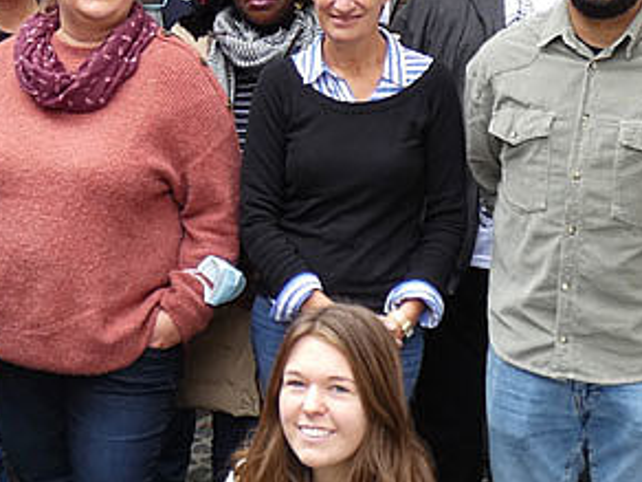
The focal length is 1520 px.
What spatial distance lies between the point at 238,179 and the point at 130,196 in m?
0.31

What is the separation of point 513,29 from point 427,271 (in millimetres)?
620

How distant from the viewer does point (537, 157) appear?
3.55 meters

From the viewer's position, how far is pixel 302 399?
9.80ft

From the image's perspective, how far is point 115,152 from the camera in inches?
143

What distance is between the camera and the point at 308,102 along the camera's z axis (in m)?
3.76

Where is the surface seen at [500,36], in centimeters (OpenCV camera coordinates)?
(43, -49, 373)

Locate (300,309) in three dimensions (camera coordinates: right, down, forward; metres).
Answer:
(-0.05, 0.17, 3.68)

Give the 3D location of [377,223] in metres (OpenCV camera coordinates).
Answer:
(0.14, -0.04, 3.77)

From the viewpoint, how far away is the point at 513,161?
143 inches

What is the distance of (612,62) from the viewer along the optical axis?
11.5ft

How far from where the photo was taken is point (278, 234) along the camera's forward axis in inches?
149

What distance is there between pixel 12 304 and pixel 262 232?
0.64 meters

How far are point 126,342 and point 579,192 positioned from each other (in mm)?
1140

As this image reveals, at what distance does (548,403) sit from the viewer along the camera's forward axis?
141 inches

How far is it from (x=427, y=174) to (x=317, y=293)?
16.7 inches

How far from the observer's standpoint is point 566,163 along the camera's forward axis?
3503 mm

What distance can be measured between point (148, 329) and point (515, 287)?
901mm
